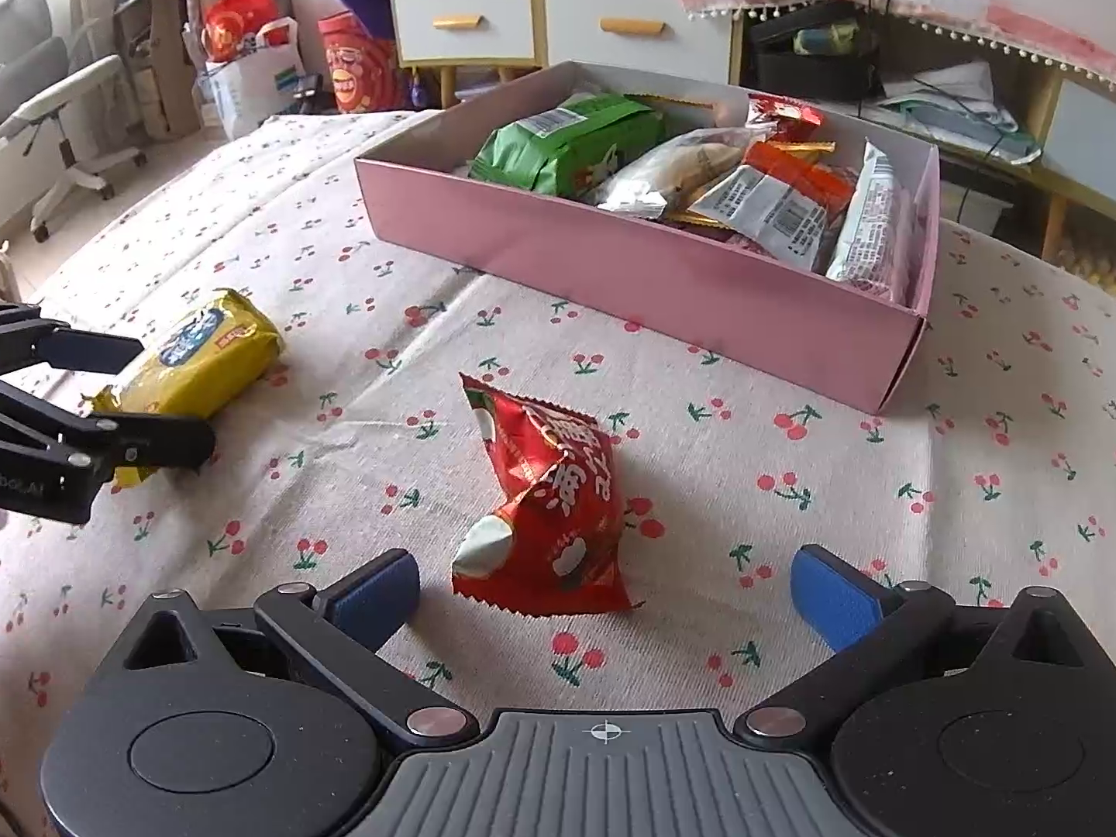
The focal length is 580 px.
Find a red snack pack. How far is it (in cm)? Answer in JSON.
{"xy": [544, 551], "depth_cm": 12.5}
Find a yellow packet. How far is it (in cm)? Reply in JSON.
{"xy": [225, 342], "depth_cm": 18.6}
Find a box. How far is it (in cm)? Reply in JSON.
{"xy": [802, 328], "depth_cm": 18.3}
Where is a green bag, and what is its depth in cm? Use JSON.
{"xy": [557, 153], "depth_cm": 24.1}
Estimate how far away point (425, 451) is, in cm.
18.0
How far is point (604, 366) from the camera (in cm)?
20.6
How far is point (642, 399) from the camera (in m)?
0.196
